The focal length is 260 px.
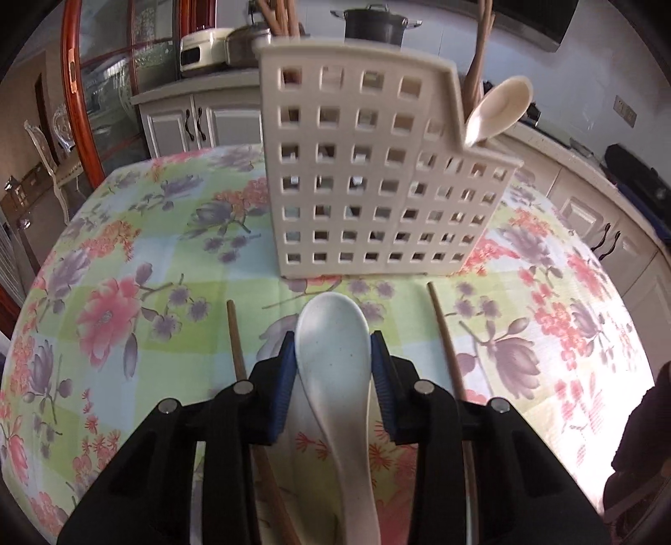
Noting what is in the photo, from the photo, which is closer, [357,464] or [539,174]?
[357,464]

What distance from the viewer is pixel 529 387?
13.5cm

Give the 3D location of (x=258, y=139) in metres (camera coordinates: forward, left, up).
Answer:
(0.702, 0.235, 0.423)

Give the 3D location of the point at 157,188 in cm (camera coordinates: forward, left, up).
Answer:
(26.3, 22.7, 11.2)

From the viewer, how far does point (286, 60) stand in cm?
7.5

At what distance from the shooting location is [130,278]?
17.1 cm

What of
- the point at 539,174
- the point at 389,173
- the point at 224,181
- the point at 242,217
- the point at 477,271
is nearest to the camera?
the point at 389,173

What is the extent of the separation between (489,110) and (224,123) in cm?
82.2

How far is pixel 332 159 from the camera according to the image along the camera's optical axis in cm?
11.4

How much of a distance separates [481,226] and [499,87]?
9.9 centimetres

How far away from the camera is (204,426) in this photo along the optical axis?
6.2 cm

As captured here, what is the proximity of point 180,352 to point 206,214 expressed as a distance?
14.5cm

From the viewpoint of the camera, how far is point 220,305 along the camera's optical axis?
16.5 cm

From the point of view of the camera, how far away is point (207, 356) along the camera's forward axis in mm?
140

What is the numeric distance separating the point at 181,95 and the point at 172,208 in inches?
30.28

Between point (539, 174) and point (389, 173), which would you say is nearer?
point (389, 173)

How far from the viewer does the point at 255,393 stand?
74 millimetres

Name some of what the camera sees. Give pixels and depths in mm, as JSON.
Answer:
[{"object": "cream perforated utensil holder", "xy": [369, 176], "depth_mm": 123}, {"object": "white ceramic spoon", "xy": [336, 369], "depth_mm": 122}, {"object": "floral tablecloth", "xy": [147, 272], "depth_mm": 177}]
